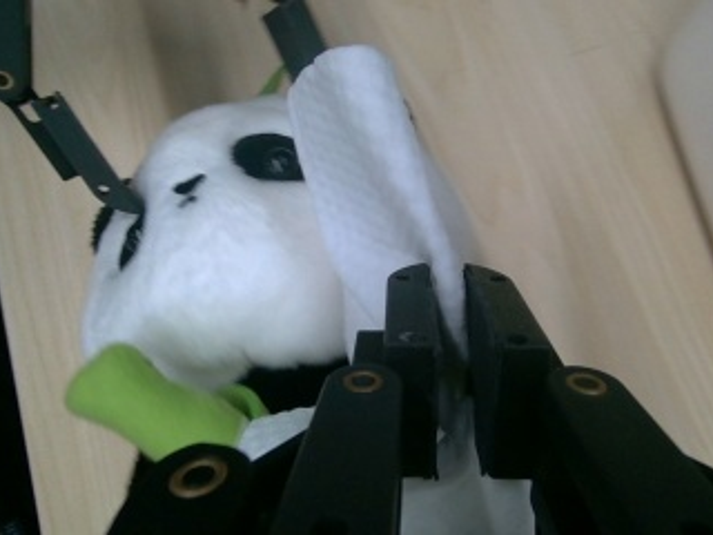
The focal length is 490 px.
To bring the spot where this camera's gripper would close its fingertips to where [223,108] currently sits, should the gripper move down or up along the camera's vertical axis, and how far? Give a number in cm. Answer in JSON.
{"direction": "up", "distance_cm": 6.1}

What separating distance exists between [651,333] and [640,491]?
210mm

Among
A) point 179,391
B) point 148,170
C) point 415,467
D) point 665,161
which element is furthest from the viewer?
point 665,161

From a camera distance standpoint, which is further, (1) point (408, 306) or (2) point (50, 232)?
(2) point (50, 232)

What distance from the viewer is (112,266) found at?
0.153 meters

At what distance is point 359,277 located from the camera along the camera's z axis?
0.104m

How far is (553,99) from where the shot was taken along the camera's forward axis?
0.840ft

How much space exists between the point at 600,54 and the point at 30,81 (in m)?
0.267

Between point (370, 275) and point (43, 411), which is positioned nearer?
point (370, 275)

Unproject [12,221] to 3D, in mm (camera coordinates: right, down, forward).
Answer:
(-169, -23, 252)

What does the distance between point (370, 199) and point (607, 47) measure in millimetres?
236

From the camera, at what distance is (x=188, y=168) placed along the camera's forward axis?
144mm

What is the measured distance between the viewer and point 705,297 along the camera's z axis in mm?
226

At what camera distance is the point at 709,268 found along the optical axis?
9.02 inches

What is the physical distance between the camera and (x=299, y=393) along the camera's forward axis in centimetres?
11.5

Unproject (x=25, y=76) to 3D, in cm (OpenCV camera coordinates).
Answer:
(-9.1, -5.3, 14.0)

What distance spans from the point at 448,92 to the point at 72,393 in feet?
0.731

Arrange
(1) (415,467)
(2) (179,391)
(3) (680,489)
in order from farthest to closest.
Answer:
(2) (179,391)
(1) (415,467)
(3) (680,489)

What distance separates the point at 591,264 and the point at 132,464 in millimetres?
234

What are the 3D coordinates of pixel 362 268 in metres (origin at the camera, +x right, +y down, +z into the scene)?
(0.001, 0.000, 0.104)

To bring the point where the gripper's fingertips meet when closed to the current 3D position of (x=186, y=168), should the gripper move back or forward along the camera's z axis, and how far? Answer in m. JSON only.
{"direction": "forward", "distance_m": 0.033}

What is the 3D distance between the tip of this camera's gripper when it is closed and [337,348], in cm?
2.5

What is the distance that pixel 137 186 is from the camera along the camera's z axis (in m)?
0.161

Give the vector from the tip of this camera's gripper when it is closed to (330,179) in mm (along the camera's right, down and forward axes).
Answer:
(-24, -29, 1)

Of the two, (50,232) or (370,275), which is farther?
(50,232)

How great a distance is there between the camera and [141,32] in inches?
10.88

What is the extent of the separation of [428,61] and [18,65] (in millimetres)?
192
